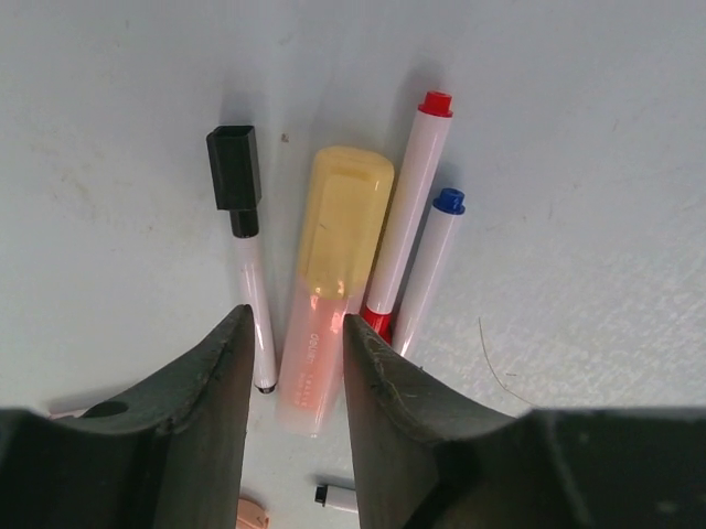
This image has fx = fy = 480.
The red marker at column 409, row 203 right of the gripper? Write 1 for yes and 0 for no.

1

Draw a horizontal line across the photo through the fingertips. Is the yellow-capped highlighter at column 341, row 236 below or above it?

Above

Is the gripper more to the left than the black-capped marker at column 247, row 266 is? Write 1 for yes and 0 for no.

0

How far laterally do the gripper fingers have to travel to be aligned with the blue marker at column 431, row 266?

Right 0.043 m

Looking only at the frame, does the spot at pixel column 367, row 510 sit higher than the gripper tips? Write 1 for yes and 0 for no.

0

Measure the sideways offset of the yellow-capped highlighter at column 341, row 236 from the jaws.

Right 0.014 m

